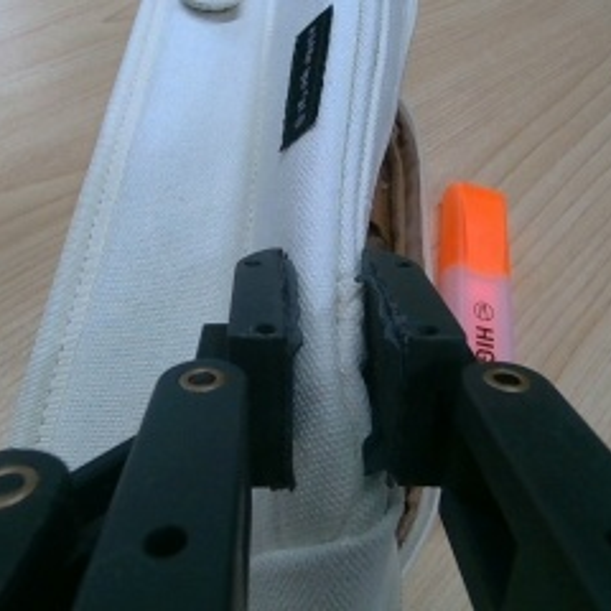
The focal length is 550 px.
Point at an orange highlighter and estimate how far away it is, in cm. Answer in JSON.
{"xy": [472, 238], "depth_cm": 20.1}
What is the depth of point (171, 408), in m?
0.07
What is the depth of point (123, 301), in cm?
17.6
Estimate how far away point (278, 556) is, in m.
0.10
